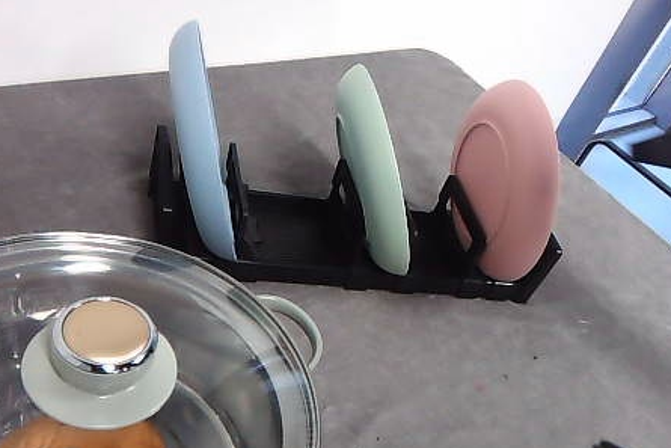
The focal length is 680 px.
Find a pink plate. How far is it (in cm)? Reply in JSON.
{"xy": [504, 156], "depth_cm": 63.8}
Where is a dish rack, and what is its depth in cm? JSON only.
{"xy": [293, 239], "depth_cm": 70.1}
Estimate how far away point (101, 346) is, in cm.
31.2
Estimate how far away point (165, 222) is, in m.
0.611
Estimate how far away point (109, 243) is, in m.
0.428
